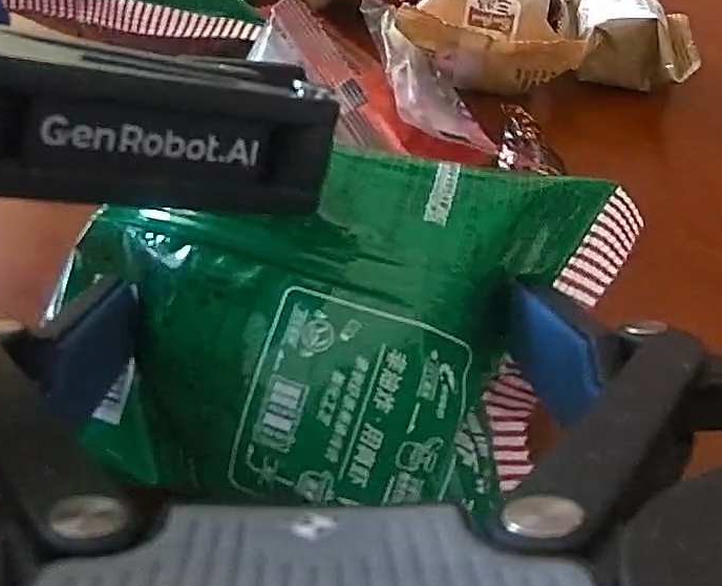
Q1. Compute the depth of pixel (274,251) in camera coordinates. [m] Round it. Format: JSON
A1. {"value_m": 0.12}

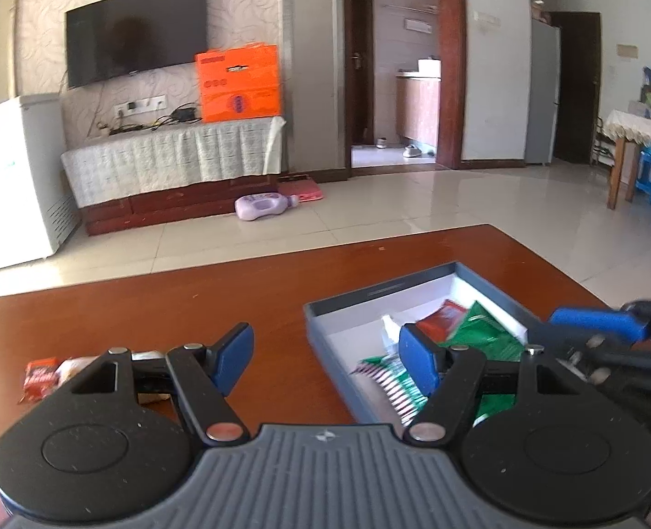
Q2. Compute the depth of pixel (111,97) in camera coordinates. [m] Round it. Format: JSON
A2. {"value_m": 1.66}

